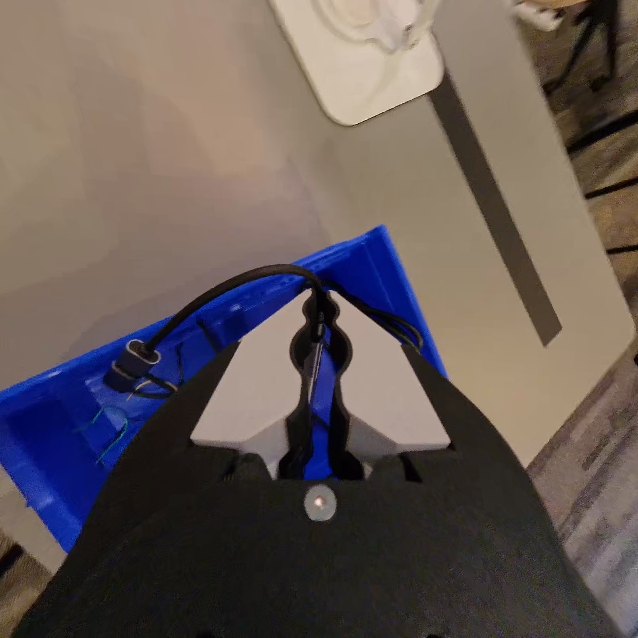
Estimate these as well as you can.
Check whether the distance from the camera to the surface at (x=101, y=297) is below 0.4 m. yes
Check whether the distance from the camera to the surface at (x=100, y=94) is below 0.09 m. no
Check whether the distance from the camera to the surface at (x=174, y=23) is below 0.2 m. no
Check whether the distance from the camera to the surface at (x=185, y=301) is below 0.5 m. yes
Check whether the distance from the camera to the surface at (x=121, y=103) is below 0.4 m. yes
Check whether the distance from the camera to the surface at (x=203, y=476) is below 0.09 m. yes
